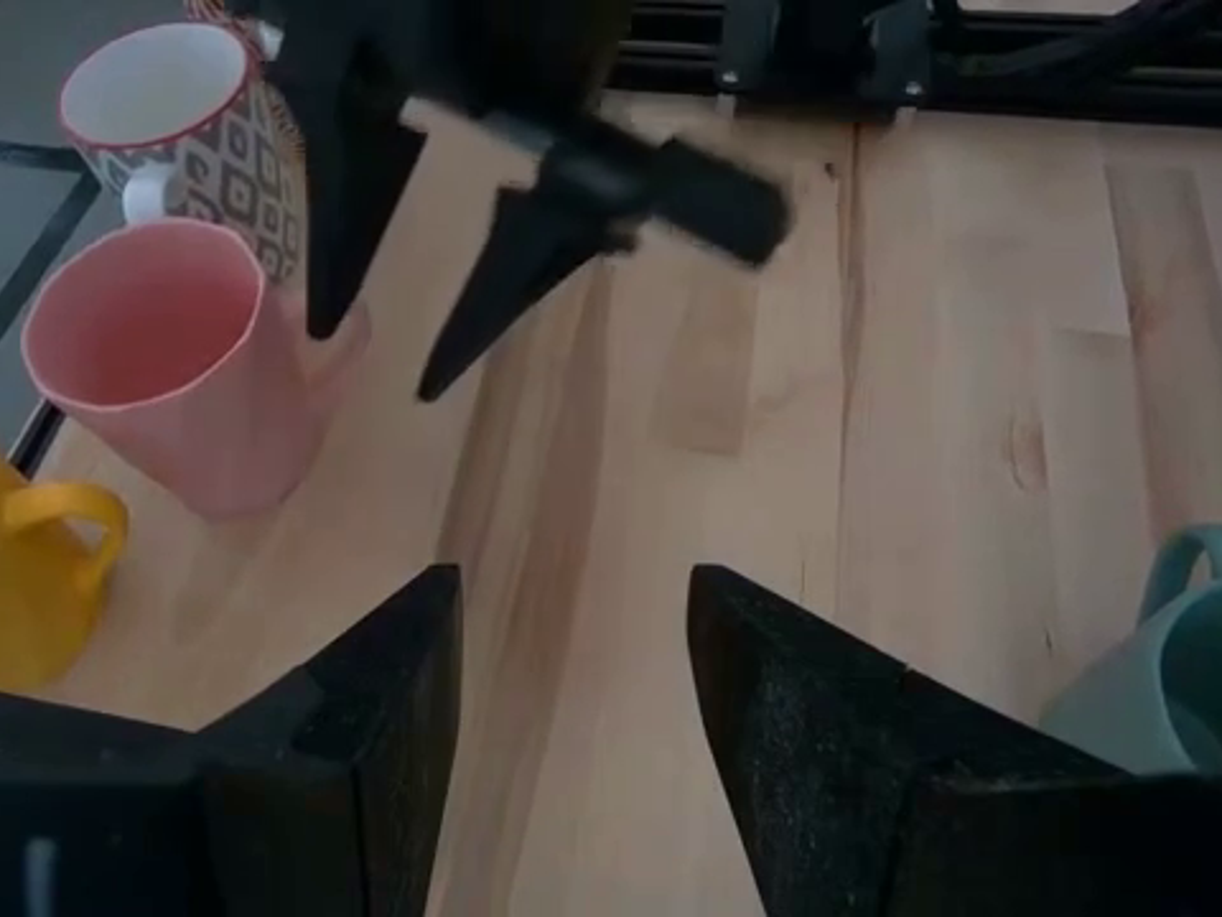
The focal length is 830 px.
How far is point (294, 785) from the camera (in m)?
0.05
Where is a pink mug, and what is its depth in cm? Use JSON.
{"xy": [161, 342], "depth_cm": 34.0}
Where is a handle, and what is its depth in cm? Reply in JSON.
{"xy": [42, 505], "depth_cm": 27.4}
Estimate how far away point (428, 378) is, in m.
0.25
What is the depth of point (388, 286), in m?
0.42
